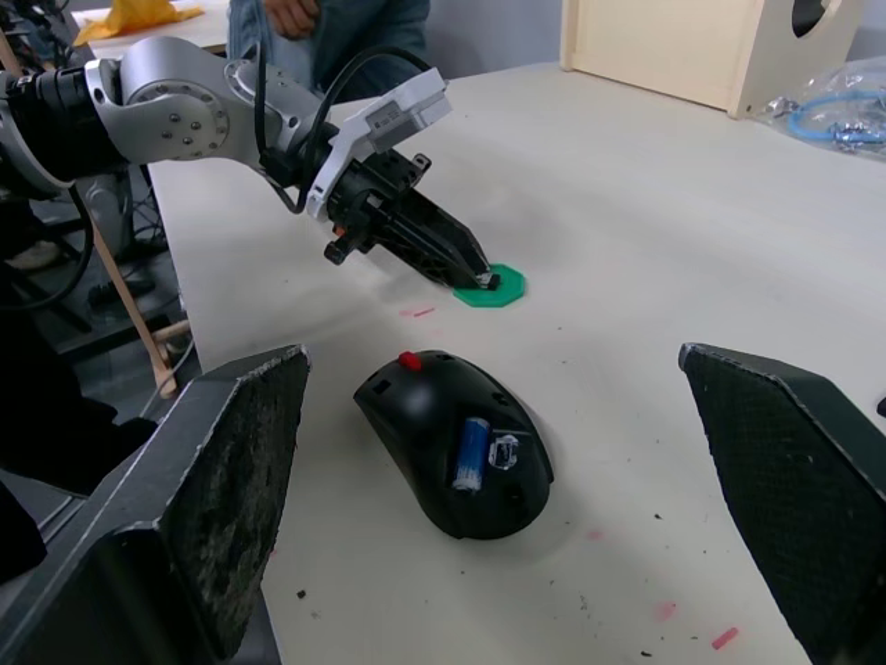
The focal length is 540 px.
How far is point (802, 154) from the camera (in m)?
0.487
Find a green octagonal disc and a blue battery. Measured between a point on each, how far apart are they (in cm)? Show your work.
Green octagonal disc: at (512, 287), depth ≈ 34.4 cm
Blue battery: at (475, 435), depth ≈ 22.5 cm
Difference across the image ≈ 7.7 cm
Depth difference = 34.4 − 22.5 = 11.9 cm
Distance = √(difference across the image² + depth difference²) = √(7.7² + 11.9²) = 14.2 cm
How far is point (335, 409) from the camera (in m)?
0.277
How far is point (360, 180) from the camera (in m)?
0.324
